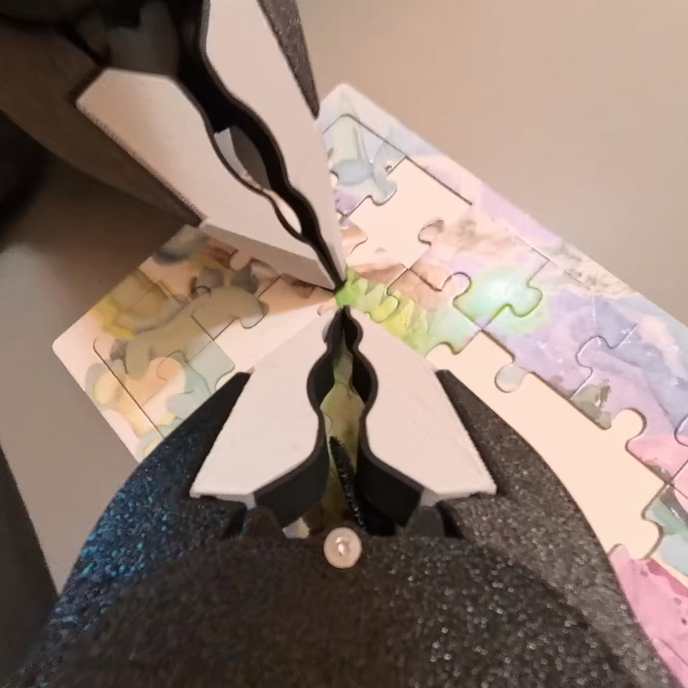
How far off is the surface at (128, 178) from whoever took this picture?
a: 43.0 cm b: 4.5 cm c: 20.2 cm d: 9.5 cm
d
Depth estimate for the surface at (271, 495), please.
a: 3.2 cm b: 6.5 cm c: 13.0 cm d: 1.6 cm
b
Estimate, in the real 3D scene, the distance from the surface at (277, 184) to the surface at (444, 250).
a: 8.4 cm b: 15.0 cm
a
